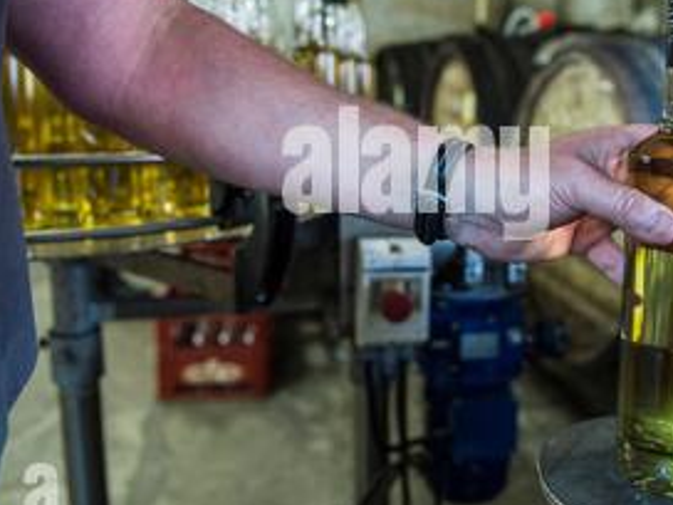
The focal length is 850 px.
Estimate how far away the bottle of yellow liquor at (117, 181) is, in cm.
137.4
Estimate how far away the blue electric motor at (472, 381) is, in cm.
140.6
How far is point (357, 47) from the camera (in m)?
1.993
